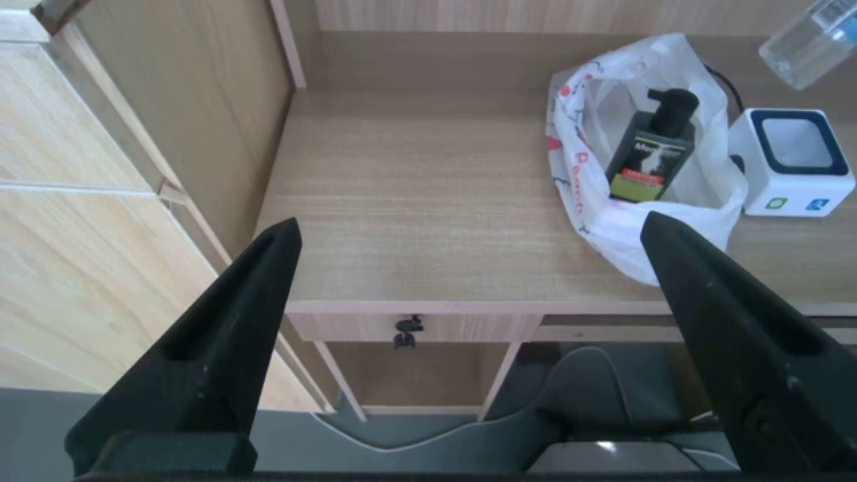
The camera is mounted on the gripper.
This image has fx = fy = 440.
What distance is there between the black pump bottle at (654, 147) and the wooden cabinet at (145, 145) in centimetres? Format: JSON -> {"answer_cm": 44.3}
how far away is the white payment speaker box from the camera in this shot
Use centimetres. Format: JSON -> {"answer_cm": 46.0}
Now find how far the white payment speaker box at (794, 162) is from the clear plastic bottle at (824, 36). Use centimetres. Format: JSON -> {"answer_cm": 27.3}
